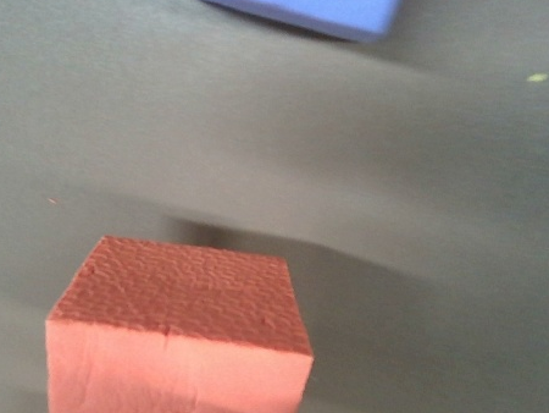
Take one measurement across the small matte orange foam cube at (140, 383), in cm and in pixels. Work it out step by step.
True size: about 5.9 cm
Opposite edges: (49, 383), (305, 383)
Apparent size = 305 - 49 = 256 px
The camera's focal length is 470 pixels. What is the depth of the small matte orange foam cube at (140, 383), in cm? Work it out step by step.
Depth = focal length * true size / apparent size = 470 * 5.9 / 256 = 10.8 cm
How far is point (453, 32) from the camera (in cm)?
14.9
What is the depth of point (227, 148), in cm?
18.0
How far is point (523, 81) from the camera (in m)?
0.149
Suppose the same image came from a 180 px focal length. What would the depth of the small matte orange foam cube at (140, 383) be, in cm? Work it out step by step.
Depth = focal length * true size / apparent size = 180 * 5.9 / 256 = 4.1 cm
